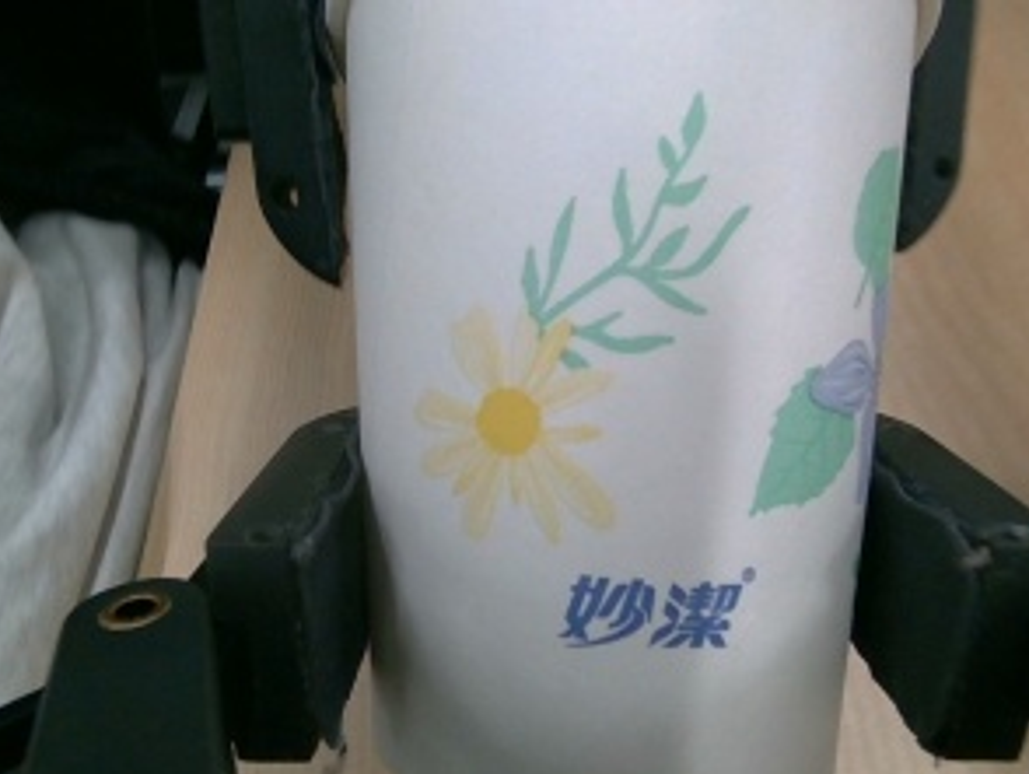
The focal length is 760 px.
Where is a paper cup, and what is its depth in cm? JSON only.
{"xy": [624, 159], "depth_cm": 6.0}
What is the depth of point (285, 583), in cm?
6.5
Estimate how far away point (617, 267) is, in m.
0.062
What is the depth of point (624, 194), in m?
0.060
